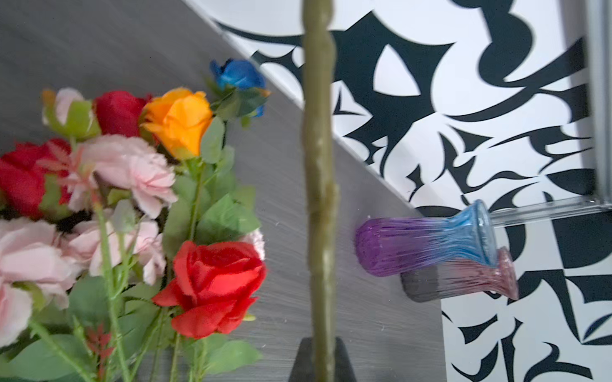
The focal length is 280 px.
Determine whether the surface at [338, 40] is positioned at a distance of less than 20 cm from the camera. Nope.
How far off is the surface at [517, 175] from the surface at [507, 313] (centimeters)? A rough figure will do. 35 cm.
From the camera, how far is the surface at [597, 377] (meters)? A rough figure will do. 0.57 m.
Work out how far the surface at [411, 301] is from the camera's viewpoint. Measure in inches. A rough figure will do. 26 in.
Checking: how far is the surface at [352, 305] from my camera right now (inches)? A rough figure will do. 19 in.
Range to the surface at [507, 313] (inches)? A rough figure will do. 29 in.
